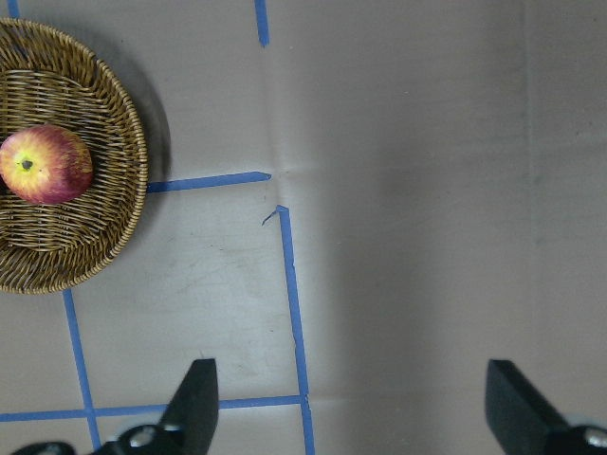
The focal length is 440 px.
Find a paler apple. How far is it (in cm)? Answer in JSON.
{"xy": [45, 158], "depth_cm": 38.8}
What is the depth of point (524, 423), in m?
0.112
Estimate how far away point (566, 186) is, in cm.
41.4
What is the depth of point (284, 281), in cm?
44.6
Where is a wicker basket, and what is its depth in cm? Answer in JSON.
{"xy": [55, 82], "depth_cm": 41.8}
